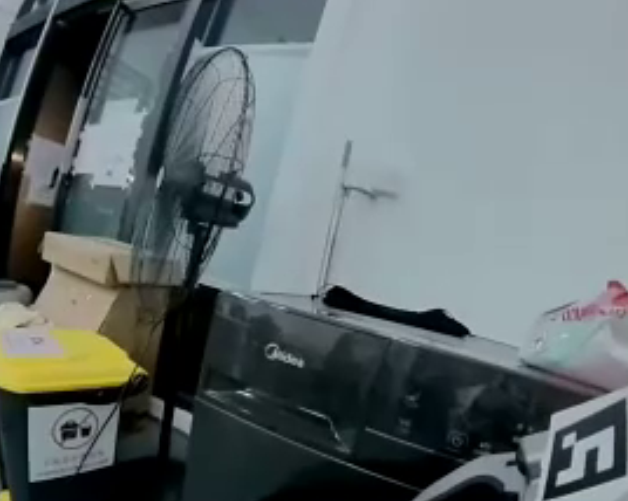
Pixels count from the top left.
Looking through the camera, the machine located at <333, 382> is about 32.4cm away.
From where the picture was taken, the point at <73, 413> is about 67.9cm away.
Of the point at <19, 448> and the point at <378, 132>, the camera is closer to the point at <19, 448>.
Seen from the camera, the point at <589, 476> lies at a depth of 11.7cm.
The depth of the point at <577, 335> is 31.3cm.
